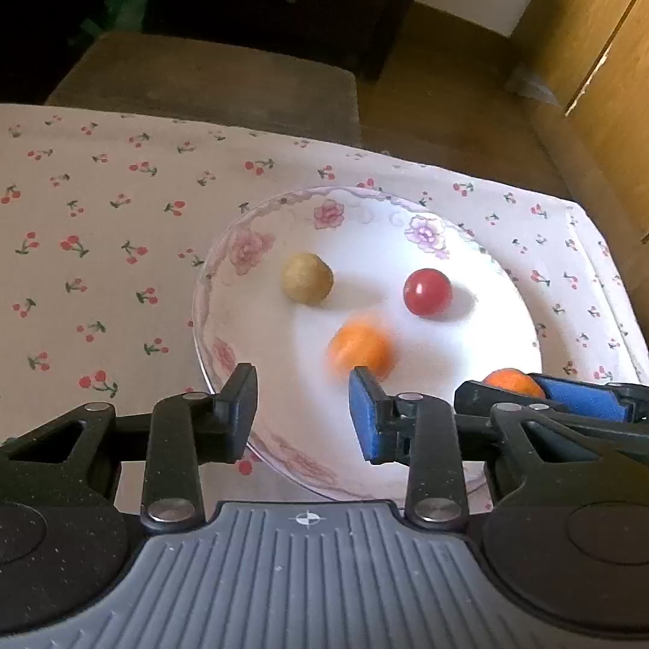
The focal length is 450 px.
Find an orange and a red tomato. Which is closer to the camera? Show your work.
Orange: pixel (514, 380), depth: about 17.5 cm
Red tomato: pixel (427, 293), depth: about 24.7 cm
Depths: 17.5 < 24.7
Closer: orange
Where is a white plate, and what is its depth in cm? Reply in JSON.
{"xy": [370, 236], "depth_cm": 27.9}
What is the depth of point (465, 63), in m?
1.220
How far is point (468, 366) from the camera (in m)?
0.245
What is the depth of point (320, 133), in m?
0.372
